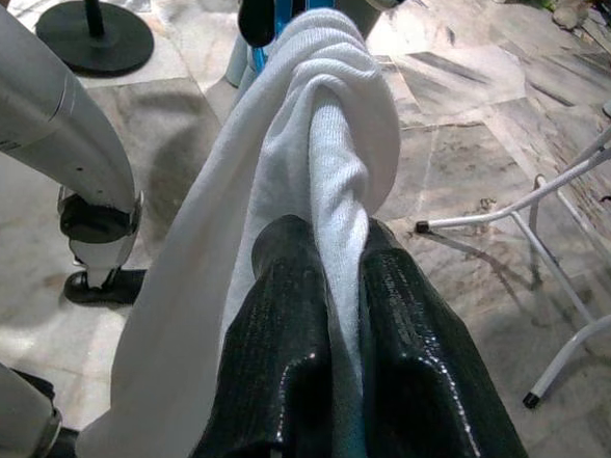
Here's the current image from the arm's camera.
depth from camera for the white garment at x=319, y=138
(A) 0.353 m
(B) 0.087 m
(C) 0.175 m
(B)
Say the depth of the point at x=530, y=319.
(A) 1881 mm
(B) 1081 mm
(B)
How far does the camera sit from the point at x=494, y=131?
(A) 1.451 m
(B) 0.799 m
(A)
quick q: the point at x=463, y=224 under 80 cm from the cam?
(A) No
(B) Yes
(A)
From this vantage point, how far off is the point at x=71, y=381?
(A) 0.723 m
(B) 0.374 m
(A)
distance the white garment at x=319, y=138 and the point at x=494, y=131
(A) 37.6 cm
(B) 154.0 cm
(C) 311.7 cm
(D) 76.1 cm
(B)
